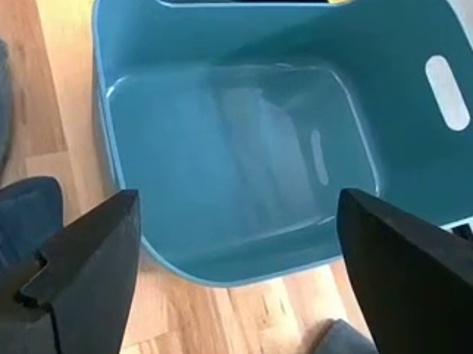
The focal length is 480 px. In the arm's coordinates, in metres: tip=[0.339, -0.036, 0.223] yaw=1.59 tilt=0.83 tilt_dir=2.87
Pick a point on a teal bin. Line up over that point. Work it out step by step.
Teal bin: at (282, 154)
Spot straight below the gripper: (112, 293)
Gap right in the image ≈ 0.132 m
Gap up in the image ≈ 0.114 m
Image right, in the arm's axes = (cos(yaw), sin(yaw)) = (cos(1.59), sin(1.59)) = (-0.019, 1.000)
Image up, in the arm's axes = (-sin(yaw), cos(yaw)) = (-1.000, -0.019)
Move = gap right × image right + gap up × image up = 0.132 × (-0.019, 1.000) + 0.114 × (-1.000, -0.019) = (-0.117, 0.130) m
Goal = tip + move = (0.339, -0.036) + (-0.117, 0.130) = (0.222, 0.094) m
Distance to move = √((-0.117)² + 0.130²) = 0.175 m
Lined up before moving (within 0.02 m)? 0.175 ≥ 0.02, so no
